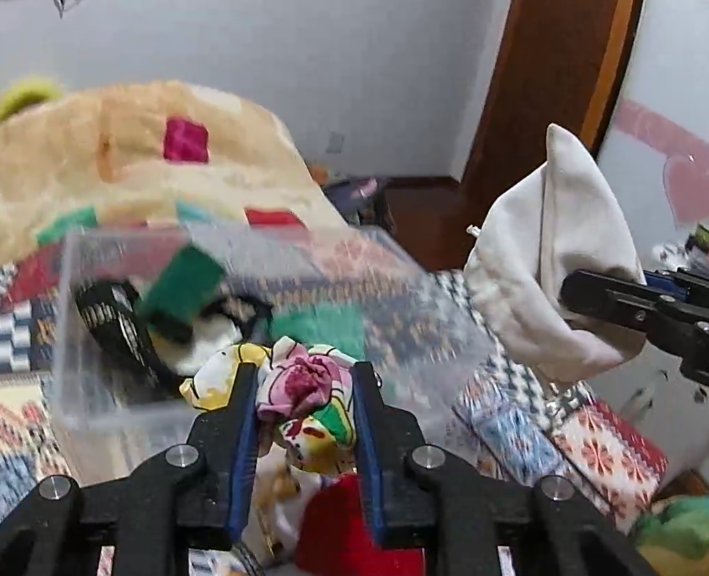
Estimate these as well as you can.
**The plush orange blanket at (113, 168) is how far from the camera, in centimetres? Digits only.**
58.6

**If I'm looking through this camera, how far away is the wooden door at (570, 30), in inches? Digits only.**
62.1

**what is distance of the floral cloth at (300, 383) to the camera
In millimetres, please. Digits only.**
116

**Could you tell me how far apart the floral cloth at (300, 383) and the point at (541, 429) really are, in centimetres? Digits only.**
29.3

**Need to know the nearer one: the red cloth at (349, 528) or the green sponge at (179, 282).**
red cloth

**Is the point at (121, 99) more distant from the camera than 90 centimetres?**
Nope

